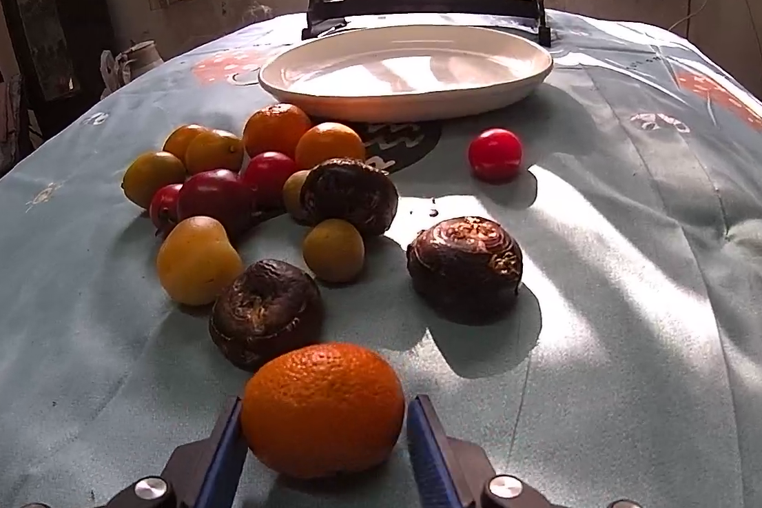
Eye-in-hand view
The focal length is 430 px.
Question: How much is the width of the orange?
Answer: 42 mm.

Question: How far apart are the white plate @ (x=515, y=80) and the orange @ (x=324, y=409) in real space, point to point?
Answer: 253 mm.

Question: Tell me: the orange or the lone red tomato, which is nearer the camera?
Answer: The orange.

